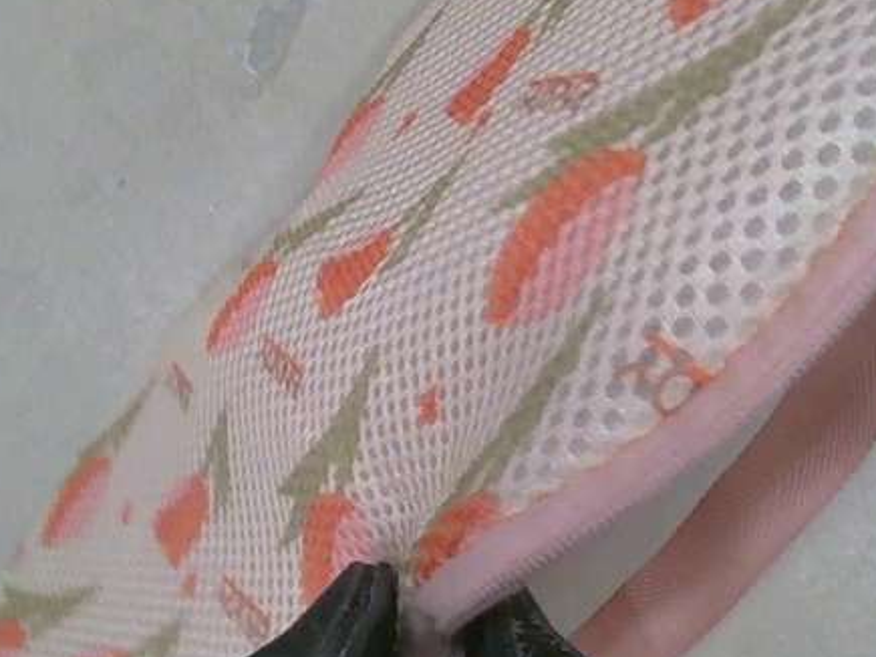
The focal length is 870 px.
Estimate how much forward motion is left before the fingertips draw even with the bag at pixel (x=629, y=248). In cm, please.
About 2.5 cm.
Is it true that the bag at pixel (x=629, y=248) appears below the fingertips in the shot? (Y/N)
N.
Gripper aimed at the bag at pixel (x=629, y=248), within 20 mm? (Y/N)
N.
